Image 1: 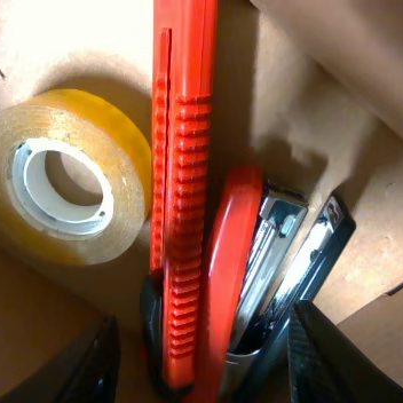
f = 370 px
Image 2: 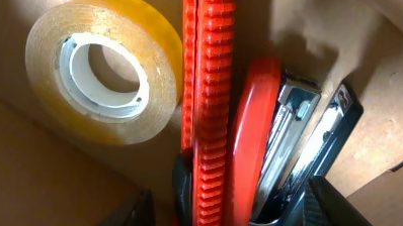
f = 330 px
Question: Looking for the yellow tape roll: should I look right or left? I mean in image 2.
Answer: Left

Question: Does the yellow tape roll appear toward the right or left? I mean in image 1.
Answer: Left

